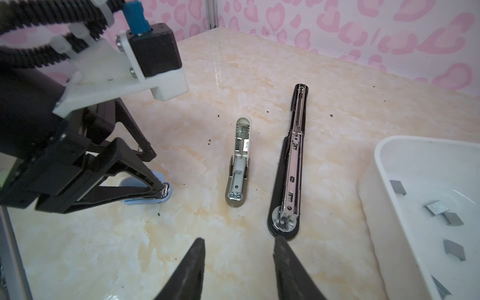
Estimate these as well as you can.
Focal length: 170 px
Given the beige stapler at pixel (239, 169) and the white tray at pixel (382, 169), which one is farther from the end-effector's fingertips? Return JSON.
Answer: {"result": "white tray"}
Is the staples at pixel (436, 207) or the long black stapler at pixel (290, 169) located farther from the gripper's fingertips? Return JSON.
Answer: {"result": "staples"}
